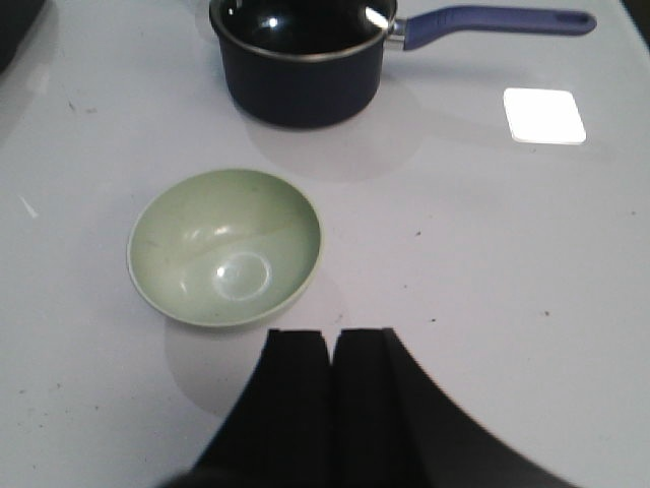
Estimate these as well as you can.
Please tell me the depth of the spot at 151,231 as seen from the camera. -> 38.1 centimeters.
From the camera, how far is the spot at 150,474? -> 31.6 centimeters.
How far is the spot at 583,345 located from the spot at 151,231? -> 33.4 centimeters.
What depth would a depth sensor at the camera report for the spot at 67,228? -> 42.1 centimeters.
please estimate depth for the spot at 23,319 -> 37.3 centimeters.
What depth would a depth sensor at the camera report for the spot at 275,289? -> 39.4 centimeters.
